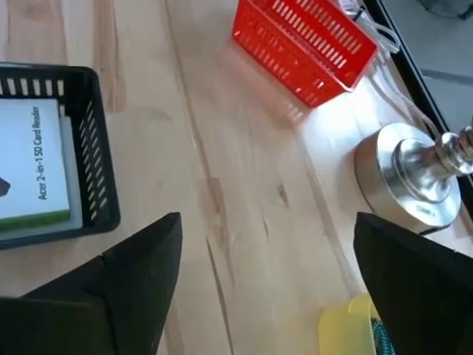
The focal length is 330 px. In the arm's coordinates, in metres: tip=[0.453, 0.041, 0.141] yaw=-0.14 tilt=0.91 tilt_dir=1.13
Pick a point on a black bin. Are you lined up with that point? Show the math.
Black bin: pixel (93, 155)
Going straight down, the gripper lands at: (180, 296)
Offset right in the picture ~ -0.073 m
Offset up in the picture ~ 0.077 m
Picture right, in the arm's axes = (cos(yaw), sin(yaw)) = (cos(-0.14), sin(-0.14)) = (0.990, -0.140)
Picture up, in the arm's axes = (-sin(yaw), cos(yaw)) = (0.140, 0.990)
Move = offset right * picture right + offset up * picture up = -0.073 * (0.990, -0.140) + 0.077 * (0.140, 0.990) = (-0.061, 0.086) m
Goal = tip + move = (0.453, 0.041) + (-0.061, 0.086) = (0.392, 0.127) m
Length of the move = sqrt((-0.061)**2 + 0.086**2) = 0.105 m
Lined up (within 0.02 m)? 0.105 >= 0.02, so no
